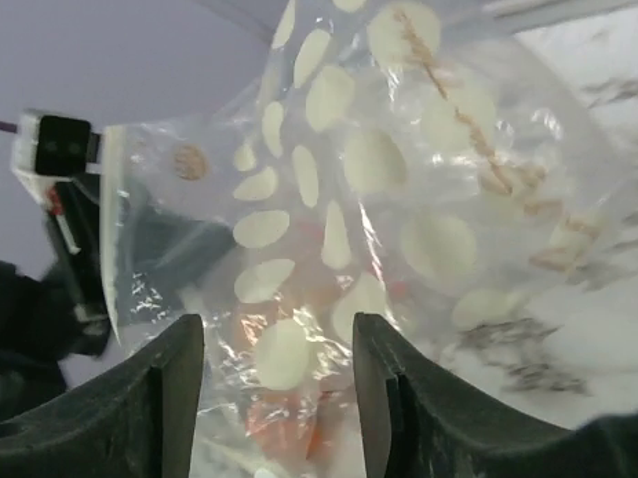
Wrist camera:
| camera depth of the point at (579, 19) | 51 cm |
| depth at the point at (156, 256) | 30 cm |
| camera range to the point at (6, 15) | 64 cm |
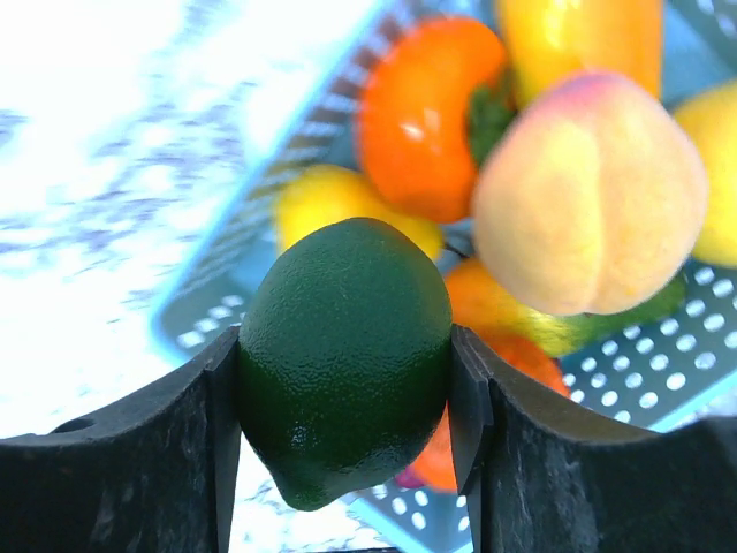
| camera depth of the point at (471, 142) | 18 cm |
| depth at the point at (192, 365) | 11 cm |
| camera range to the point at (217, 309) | 26 cm |
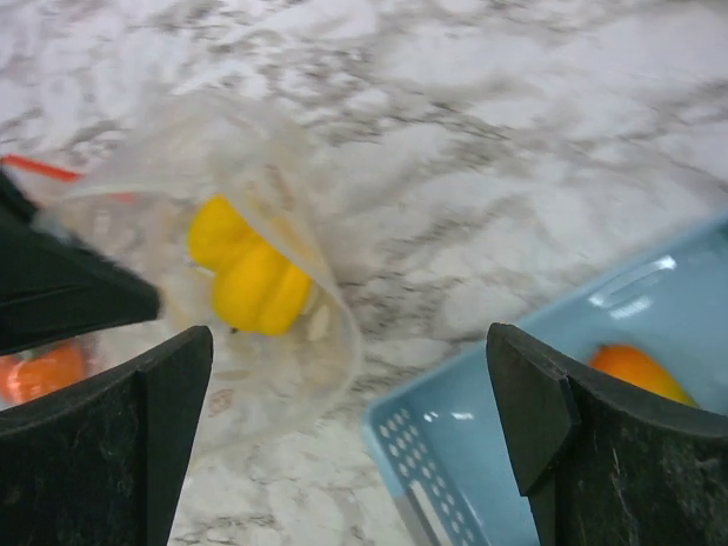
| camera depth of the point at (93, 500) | 8 cm |
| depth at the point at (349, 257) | 42 cm |
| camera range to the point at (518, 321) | 37 cm |
